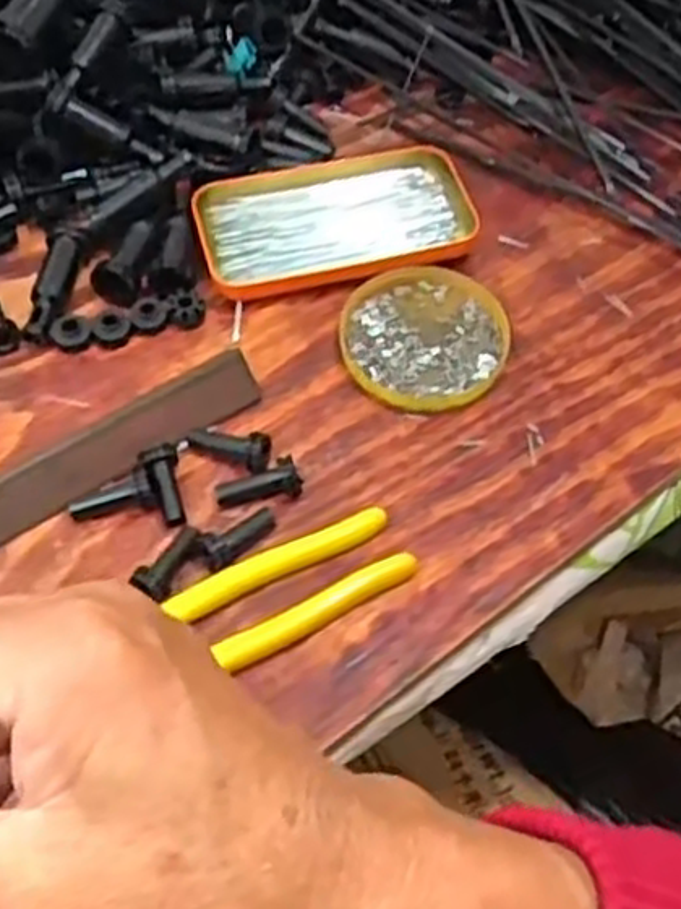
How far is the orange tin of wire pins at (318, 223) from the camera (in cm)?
59.2
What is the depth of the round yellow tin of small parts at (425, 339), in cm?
55.3
